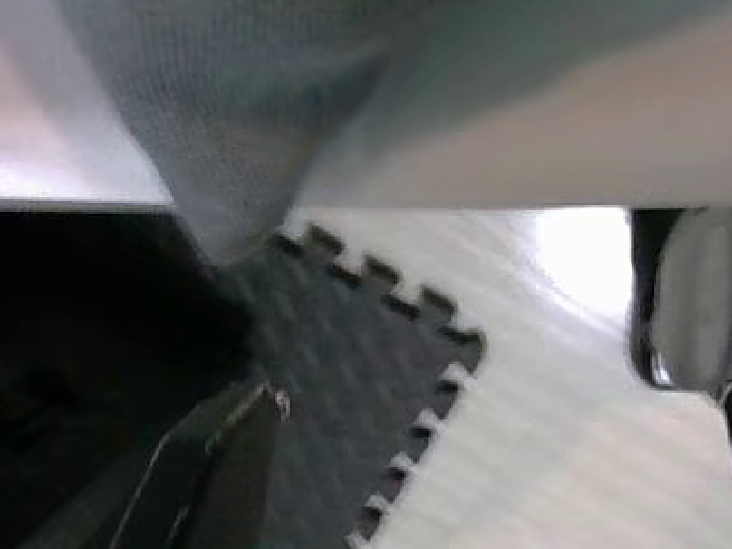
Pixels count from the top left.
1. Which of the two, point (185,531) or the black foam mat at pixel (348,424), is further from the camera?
black foam mat at pixel (348,424)
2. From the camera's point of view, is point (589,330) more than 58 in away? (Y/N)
N
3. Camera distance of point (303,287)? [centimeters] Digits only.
69.3
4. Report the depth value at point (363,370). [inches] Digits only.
27.4
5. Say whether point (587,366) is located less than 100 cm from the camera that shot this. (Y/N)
Y
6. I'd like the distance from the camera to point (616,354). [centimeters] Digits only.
64.6
